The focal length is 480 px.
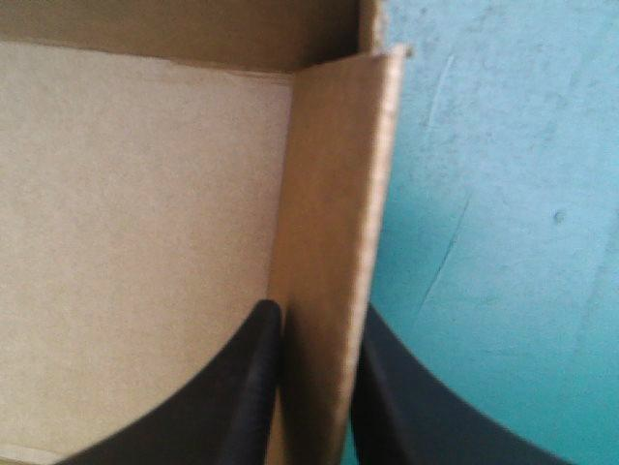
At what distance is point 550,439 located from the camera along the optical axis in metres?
0.18

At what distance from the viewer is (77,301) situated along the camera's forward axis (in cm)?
18.8

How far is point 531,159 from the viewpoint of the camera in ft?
0.55

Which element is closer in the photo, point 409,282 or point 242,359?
point 242,359

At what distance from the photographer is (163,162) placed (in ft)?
0.57

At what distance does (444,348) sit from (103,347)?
13.3cm

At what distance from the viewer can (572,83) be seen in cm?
16.1

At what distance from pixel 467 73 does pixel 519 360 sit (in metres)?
0.11

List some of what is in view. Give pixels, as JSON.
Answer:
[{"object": "wall", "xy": [334, 223]}]

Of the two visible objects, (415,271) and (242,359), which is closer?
(242,359)

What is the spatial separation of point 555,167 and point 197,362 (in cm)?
15.0

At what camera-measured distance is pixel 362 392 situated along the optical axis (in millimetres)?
87

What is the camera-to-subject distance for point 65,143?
0.583ft

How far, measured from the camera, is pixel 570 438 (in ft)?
0.60

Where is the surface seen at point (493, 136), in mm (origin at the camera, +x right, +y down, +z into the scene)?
(65, -26, 167)

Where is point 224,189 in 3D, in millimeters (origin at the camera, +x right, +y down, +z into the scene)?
(-30, -8, 175)

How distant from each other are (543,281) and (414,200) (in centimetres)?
5.4
